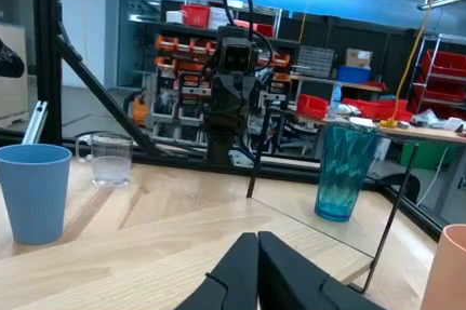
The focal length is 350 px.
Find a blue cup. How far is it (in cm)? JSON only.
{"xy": [32, 164], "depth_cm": 37.0}
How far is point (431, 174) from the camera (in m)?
4.034
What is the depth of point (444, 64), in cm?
427.9
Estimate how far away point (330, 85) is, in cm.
401.4
